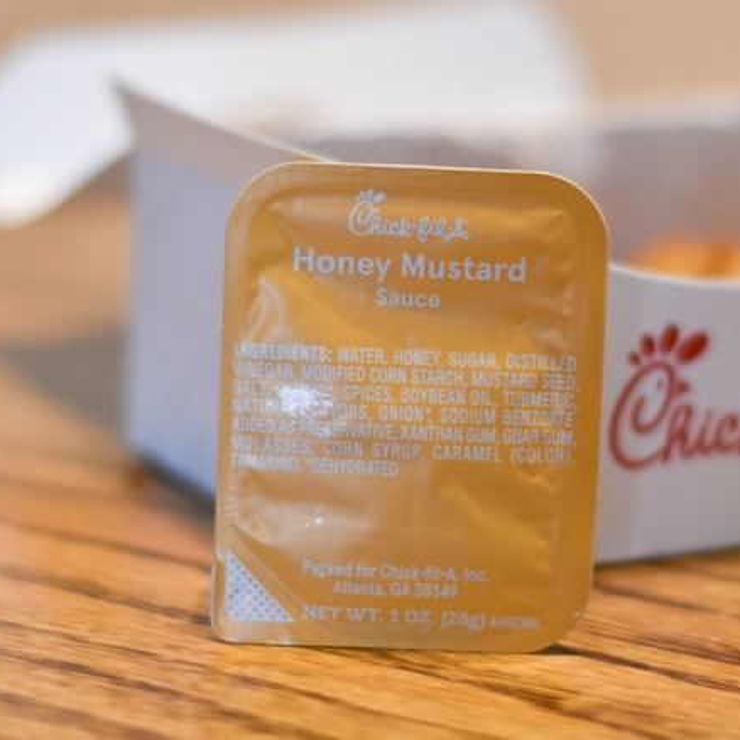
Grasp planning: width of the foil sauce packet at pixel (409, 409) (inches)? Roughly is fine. about 2 in
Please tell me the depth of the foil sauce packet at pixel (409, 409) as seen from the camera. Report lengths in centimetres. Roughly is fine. about 37 cm
